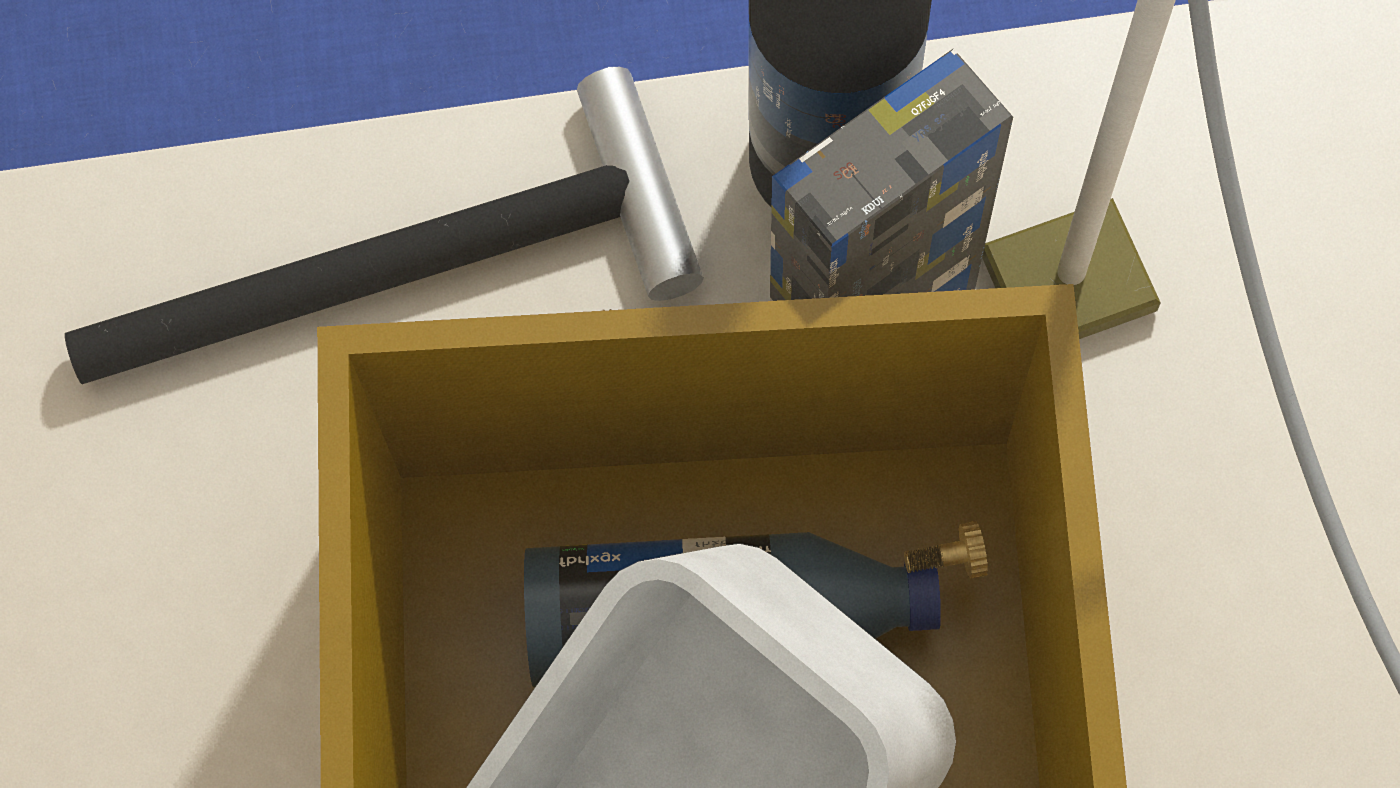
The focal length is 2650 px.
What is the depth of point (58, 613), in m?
1.191
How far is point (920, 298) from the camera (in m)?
1.050
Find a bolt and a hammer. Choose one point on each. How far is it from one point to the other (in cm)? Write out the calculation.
Bolt: pixel (953, 553), depth ≈ 113.6 cm
Hammer: pixel (432, 247), depth ≈ 121.8 cm
Gap across the image ≈ 26.8 cm
Depth gap = 121.8 − 113.6 = 8.2 cm
Distance = √(gap across the image² + depth gap²) = √(26.8² + 8.2²) = 28.0 cm
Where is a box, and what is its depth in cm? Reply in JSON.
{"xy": [894, 193], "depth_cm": 104.0}
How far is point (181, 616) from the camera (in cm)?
118.9
